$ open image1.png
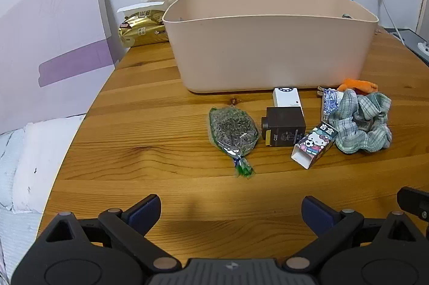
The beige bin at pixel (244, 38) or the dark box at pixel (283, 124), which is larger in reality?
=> the beige bin
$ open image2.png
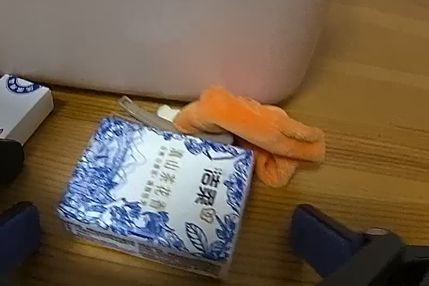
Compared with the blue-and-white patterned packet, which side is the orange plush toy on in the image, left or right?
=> right
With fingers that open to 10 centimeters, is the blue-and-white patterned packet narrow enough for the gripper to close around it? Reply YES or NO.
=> YES
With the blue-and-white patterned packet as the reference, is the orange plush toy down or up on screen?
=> up
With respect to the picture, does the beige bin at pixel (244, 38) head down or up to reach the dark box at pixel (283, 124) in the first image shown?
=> down
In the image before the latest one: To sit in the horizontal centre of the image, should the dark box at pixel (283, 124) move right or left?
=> left
